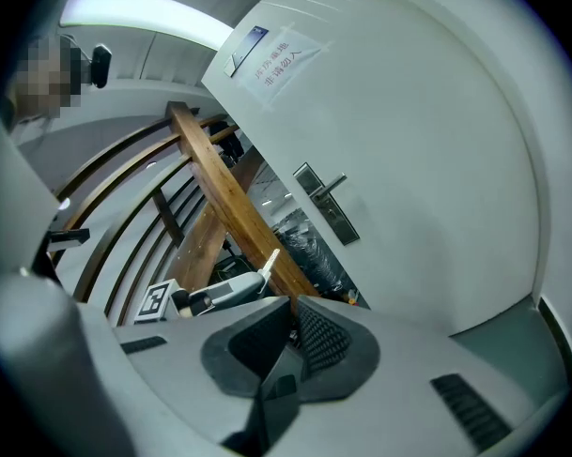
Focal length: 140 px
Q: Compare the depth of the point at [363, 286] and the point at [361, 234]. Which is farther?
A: The point at [363, 286].
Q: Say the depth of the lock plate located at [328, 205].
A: ~19.3 inches.
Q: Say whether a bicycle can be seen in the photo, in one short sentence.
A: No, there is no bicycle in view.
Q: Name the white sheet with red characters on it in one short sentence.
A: It is a paper sign taped to the door.
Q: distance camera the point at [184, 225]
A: ~70.7 inches.
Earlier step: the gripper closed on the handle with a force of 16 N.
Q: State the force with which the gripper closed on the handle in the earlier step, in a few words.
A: 16 N
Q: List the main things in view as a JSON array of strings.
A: ["white door", "door handle", "paper sign", "wooden frame with slats", "black-and-white square marker", "black gripper jaws", "ceiling light"]
